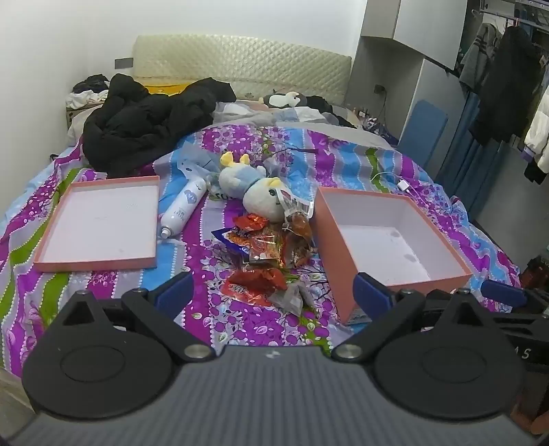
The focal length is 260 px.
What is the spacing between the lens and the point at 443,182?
2.334m

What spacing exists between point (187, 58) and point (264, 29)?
0.681 m

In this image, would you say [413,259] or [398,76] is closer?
[413,259]

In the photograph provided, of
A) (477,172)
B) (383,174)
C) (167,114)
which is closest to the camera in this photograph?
(167,114)

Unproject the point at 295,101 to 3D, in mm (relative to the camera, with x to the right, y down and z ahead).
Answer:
(150, -796, 1661)

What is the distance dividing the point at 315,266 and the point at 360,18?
2.343 meters

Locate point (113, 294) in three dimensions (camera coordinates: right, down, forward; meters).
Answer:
(-0.315, 0.157, 0.416)

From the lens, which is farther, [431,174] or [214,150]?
[431,174]

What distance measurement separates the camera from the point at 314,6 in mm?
1643

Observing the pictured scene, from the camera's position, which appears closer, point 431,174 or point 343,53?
point 343,53

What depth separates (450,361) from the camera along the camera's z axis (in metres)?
0.046

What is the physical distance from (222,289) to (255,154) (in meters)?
0.506

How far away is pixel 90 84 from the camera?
143.1 cm

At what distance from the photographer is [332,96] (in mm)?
2086

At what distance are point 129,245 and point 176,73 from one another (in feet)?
5.791

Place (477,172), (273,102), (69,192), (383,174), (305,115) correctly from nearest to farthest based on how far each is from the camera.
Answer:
1. (69,192)
2. (383,174)
3. (305,115)
4. (273,102)
5. (477,172)

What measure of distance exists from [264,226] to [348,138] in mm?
836

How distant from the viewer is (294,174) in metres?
0.921

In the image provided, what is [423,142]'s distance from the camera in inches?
69.07

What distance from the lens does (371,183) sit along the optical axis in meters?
1.009

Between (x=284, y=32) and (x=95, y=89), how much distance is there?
1624mm

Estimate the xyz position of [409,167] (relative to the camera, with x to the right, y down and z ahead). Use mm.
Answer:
(631, -221, 1063)

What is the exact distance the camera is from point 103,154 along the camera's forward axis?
0.729 m
